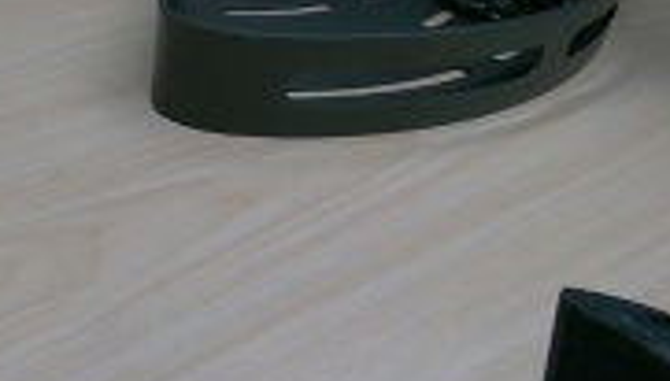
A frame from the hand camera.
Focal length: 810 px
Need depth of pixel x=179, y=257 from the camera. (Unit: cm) 24.5 centimetres
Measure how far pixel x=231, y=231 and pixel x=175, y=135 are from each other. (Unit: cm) 6.0 centimetres
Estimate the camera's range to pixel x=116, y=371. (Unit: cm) 20.3 centimetres
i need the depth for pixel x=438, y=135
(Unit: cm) 33.2 centimetres
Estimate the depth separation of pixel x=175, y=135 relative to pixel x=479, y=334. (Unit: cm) 5.9 centimetres
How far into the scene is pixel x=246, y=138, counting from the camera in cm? 30.6 centimetres
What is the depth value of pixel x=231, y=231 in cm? 26.0 centimetres
